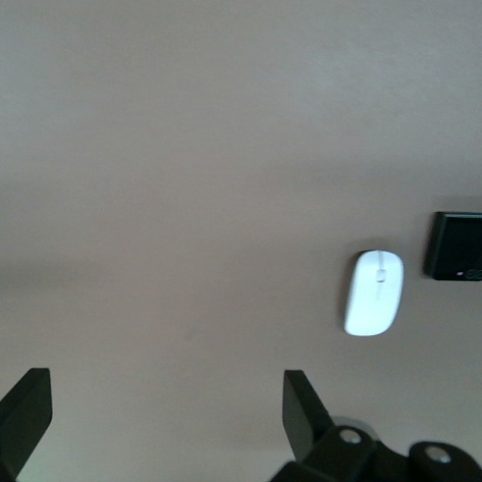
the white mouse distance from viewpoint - 0.46 m
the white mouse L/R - right
